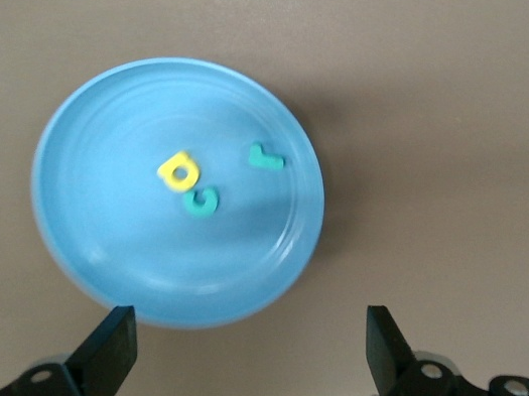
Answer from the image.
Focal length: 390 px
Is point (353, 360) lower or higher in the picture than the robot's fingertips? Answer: lower
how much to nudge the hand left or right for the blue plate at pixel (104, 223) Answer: left by 118 mm
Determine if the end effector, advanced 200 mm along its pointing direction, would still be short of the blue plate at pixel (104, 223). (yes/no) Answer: no
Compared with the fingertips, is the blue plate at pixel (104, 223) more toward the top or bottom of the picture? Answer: top
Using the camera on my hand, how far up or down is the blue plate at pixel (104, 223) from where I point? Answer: up by 10 mm
